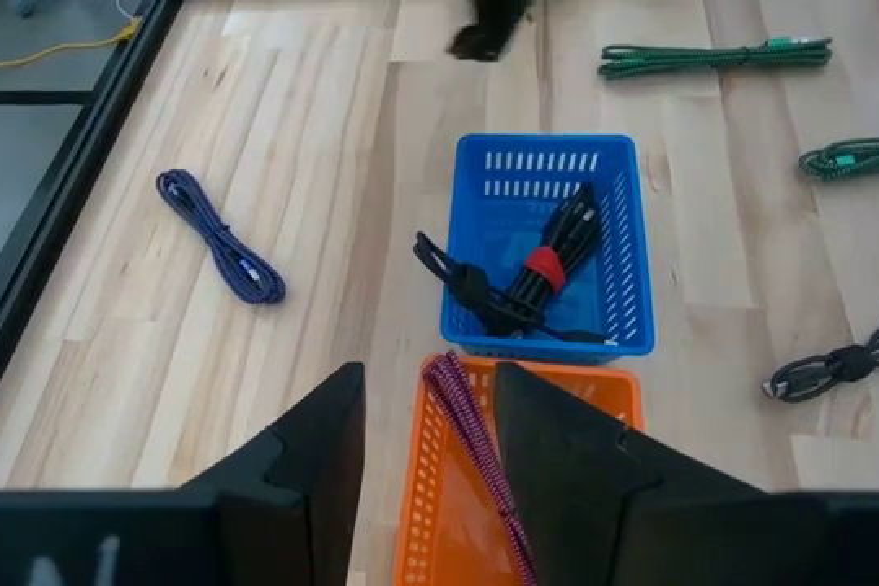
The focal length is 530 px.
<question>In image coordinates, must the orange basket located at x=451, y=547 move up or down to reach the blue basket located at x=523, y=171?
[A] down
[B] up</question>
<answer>[B]</answer>
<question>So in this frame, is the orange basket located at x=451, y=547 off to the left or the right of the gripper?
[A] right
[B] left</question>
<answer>[A]</answer>
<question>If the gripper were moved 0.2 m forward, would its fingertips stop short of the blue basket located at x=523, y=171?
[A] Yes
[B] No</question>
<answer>[A]</answer>
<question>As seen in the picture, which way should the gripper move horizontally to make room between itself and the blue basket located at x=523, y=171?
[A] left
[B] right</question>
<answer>[A]</answer>
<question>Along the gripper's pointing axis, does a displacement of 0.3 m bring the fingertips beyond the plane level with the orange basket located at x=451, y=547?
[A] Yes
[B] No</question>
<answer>[A]</answer>
